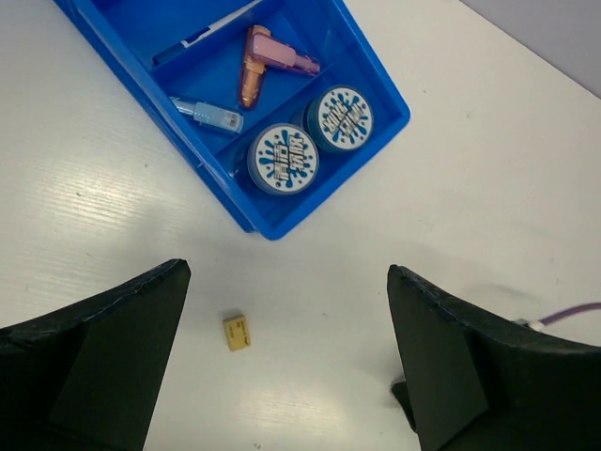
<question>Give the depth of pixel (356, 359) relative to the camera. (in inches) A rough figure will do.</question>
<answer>About 18 inches.</answer>
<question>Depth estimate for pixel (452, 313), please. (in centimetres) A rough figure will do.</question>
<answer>Approximately 9 centimetres.</answer>
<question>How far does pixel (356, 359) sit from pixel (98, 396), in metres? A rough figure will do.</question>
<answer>Looks like 0.40 metres.</answer>
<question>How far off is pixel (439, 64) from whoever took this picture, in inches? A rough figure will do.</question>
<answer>19 inches, roughly.</answer>
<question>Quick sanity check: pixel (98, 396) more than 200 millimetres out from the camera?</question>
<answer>No</answer>
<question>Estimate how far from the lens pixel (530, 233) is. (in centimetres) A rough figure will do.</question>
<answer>The depth is 57 centimetres.</answer>
